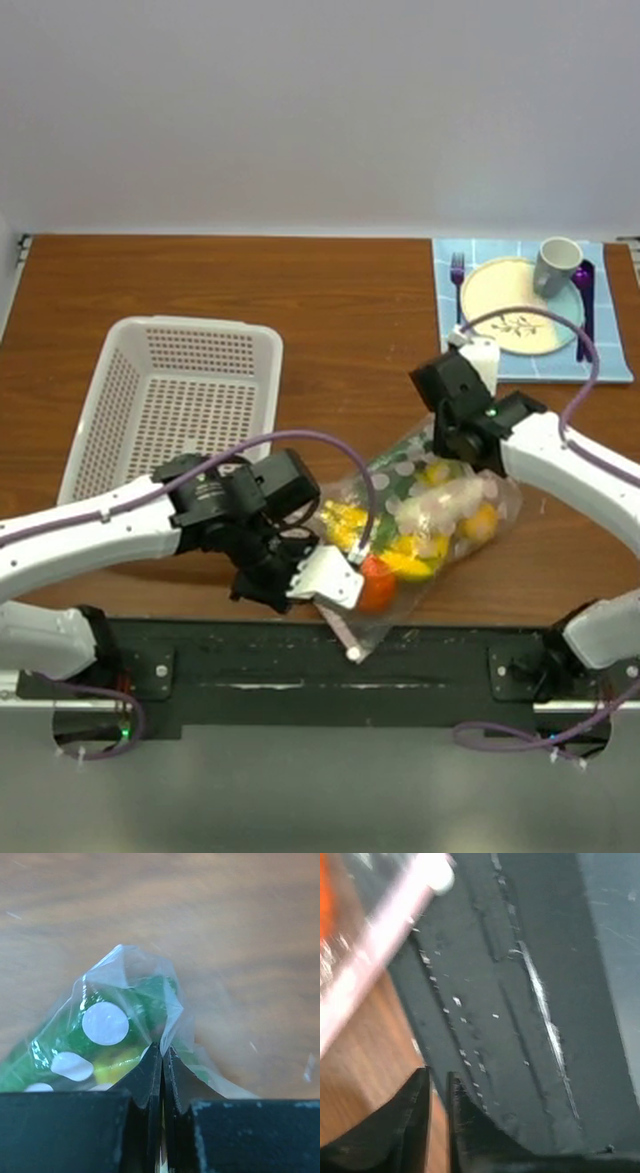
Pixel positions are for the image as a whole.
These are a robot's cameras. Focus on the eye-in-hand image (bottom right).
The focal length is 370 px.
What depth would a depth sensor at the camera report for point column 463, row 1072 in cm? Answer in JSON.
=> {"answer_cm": 25.6}
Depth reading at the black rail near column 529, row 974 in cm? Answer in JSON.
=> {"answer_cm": 24.4}
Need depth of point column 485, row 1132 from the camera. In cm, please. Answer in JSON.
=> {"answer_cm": 8.5}
